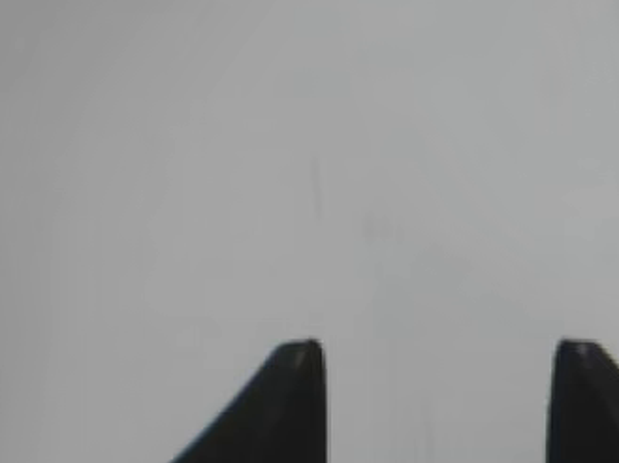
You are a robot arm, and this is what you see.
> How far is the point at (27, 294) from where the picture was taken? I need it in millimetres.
447 mm or so.
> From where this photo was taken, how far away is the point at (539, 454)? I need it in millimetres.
363 mm from the camera.
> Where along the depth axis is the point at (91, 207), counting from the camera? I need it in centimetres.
It's about 47.7 cm away.
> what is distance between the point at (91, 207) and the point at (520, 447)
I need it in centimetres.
Roughly 24.1 cm in a straight line.
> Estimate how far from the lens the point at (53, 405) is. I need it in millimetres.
Looks like 408 mm.
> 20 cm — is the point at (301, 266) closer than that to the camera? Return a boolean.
False
